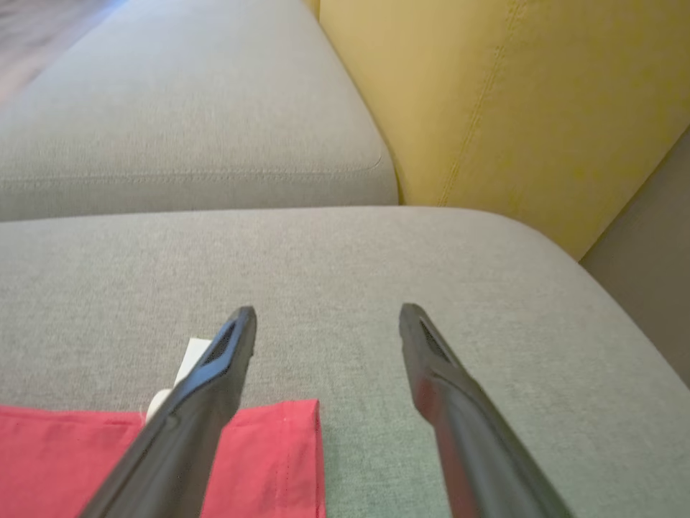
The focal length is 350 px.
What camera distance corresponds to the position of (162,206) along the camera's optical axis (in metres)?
0.40

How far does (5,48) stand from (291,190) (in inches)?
86.85

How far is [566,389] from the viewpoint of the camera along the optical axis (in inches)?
8.30

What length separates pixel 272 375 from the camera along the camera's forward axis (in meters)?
0.18

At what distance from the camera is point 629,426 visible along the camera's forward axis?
20.0 cm

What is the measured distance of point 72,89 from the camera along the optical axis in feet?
1.52

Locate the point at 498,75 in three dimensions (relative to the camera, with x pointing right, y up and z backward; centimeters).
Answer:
(14.9, 17.9, -36.6)

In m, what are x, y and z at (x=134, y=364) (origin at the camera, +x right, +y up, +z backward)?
(-0.111, -0.055, -0.176)

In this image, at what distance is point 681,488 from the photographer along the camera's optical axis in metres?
0.18

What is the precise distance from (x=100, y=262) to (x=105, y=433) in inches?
5.21

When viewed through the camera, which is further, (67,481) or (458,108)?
(458,108)

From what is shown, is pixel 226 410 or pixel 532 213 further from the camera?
pixel 532 213

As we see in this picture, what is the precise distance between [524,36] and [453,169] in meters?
0.14

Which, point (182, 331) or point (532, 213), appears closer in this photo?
point (182, 331)

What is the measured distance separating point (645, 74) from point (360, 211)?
0.32 metres

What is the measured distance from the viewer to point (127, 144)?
15.69 inches

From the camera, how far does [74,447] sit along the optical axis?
136 millimetres
